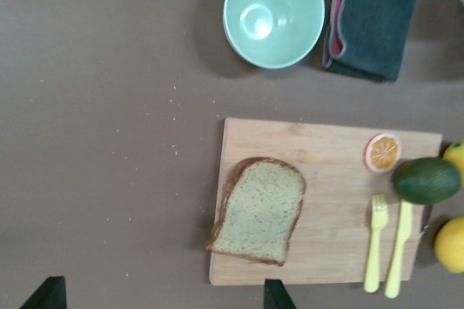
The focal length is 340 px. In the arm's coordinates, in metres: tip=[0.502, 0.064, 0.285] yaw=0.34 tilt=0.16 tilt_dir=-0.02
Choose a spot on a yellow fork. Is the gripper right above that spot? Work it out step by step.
Yellow fork: pixel (376, 241)
Where the gripper would land: (146, 172)
Offset right in the picture ≈ 0.338 m
Offset up in the picture ≈ -0.116 m
Picture right, in the arm's axes = (cos(yaw), sin(yaw)) = (cos(0.34), sin(0.34)) = (0.943, 0.333)
Picture up, in the arm's axes = (-sin(yaw), cos(yaw)) = (-0.333, 0.943)
Move = offset right · picture right + offset up · picture up = 0.338 · (0.943, 0.333) + (-0.116) · (-0.333, 0.943) = (0.357, 0.003) m
Goal = tip + move = (0.502, 0.064) + (0.357, 0.003) = (0.859, 0.067) m
Distance to move = √(0.357² + 0.003²) = 0.357 m
Lined up (within 0.02 m)? 0.357 ≥ 0.02, so no
